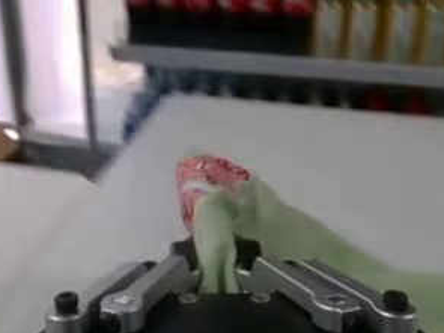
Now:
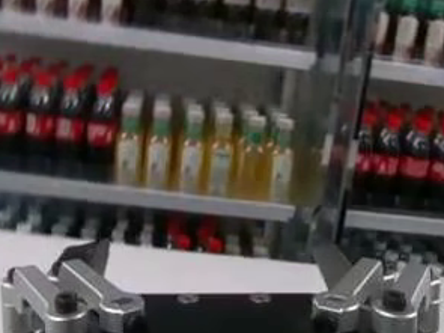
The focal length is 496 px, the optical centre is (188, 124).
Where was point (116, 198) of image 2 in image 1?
[314, 72]
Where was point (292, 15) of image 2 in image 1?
out of view
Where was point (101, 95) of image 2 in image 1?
out of view
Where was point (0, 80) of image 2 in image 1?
out of view
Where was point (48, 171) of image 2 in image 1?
[243, 46]
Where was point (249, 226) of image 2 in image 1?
out of view
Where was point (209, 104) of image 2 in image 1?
out of view
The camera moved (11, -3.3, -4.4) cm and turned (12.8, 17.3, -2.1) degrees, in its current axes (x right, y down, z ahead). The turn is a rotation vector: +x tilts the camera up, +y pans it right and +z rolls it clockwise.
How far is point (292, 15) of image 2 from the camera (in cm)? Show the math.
Same point in image 1: out of view, so can't triangulate
Depth by eye ≈ 114.8 cm
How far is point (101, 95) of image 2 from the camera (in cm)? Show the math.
Same point in image 1: out of view, so can't triangulate
Depth by eye ≈ 111.6 cm
